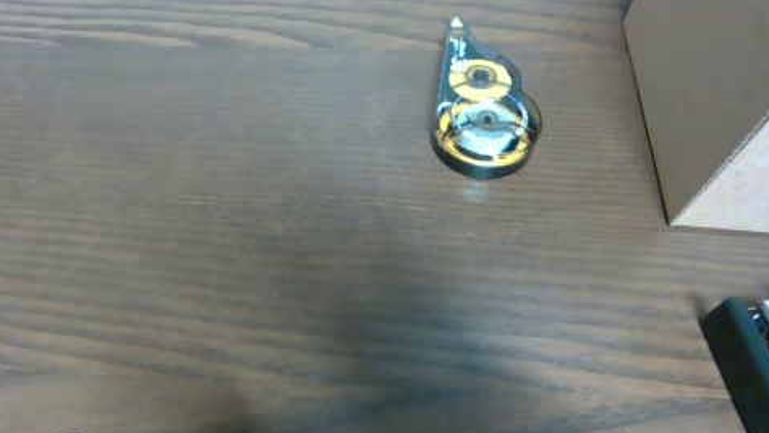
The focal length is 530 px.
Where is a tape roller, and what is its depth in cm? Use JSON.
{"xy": [486, 125], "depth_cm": 22.8}
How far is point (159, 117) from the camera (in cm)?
25.2
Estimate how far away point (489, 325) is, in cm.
19.6
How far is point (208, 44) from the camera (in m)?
0.277
